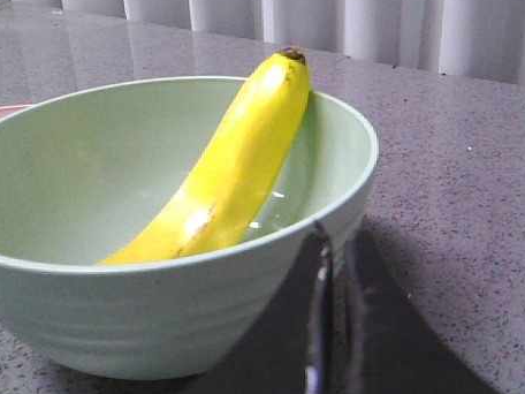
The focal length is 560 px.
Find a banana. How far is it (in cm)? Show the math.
Position in the image: (236, 166)
Edges: (199, 158), (261, 207)
Size in pixels = √((261 − 199)² + (207 − 158)²) = 79 px
Real size ≈ 4.3 cm
Distance = focal length × real size ÷ size in pixels = 560 × 4.3 ÷ 79 = 30.5 cm
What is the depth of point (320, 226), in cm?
20.5
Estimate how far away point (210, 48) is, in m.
0.79
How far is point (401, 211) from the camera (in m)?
0.39
